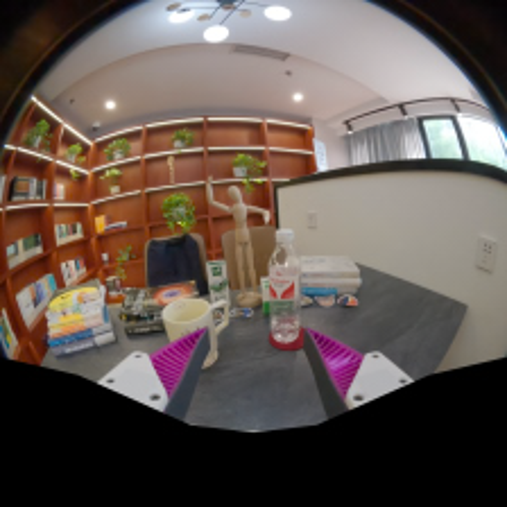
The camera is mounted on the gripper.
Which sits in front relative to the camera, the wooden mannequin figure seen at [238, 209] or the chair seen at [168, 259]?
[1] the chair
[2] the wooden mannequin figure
2
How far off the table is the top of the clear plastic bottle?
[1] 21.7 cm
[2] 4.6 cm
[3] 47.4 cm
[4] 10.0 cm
1
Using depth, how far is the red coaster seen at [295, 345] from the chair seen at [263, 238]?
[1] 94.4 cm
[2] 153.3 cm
1
